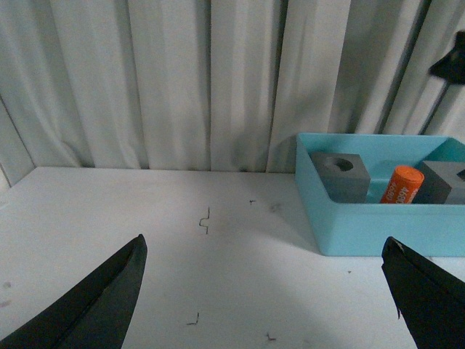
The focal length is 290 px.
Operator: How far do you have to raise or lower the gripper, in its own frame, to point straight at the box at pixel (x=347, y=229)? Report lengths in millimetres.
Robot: 188 mm down.
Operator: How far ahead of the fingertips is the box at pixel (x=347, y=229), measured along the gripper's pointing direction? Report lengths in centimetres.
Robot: Around 23.0 cm.
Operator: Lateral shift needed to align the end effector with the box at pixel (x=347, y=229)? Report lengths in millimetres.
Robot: 149 mm right.
